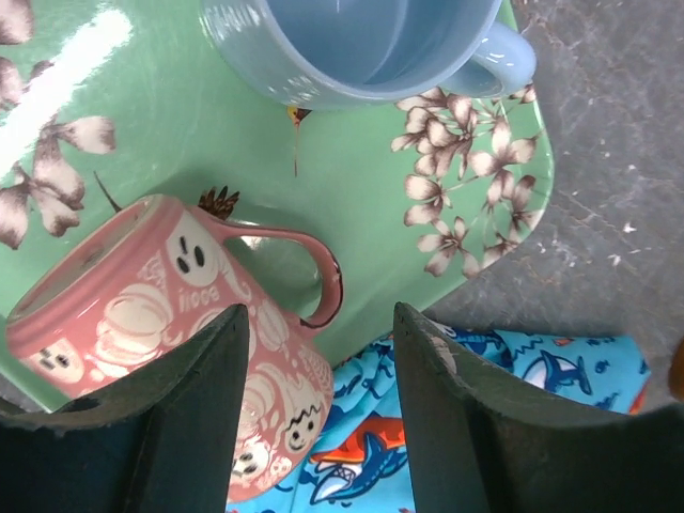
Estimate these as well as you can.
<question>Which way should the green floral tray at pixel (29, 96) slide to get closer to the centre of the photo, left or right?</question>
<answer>right</answer>
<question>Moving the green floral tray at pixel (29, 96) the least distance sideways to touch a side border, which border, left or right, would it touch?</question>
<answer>left</answer>
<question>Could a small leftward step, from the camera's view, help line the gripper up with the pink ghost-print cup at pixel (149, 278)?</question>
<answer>yes</answer>
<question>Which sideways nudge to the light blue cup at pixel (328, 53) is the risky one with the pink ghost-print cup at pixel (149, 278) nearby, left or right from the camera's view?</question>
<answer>left</answer>
